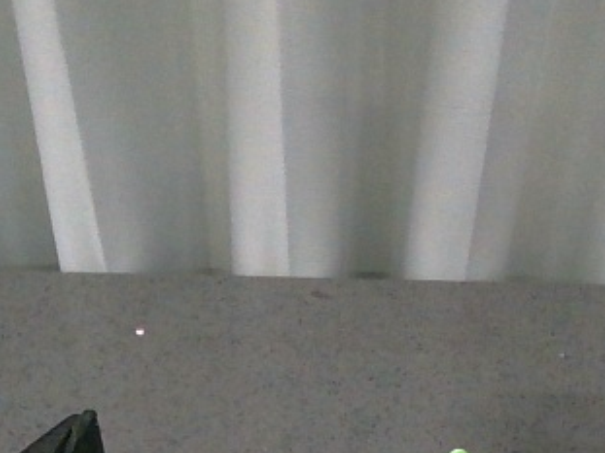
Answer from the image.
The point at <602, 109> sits 0.619 m from the camera.
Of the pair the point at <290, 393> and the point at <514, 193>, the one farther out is the point at <514, 193>.
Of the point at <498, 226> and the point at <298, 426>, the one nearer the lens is the point at <298, 426>.
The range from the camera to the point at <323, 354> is 0.557 m.
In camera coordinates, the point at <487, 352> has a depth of 0.562 m.
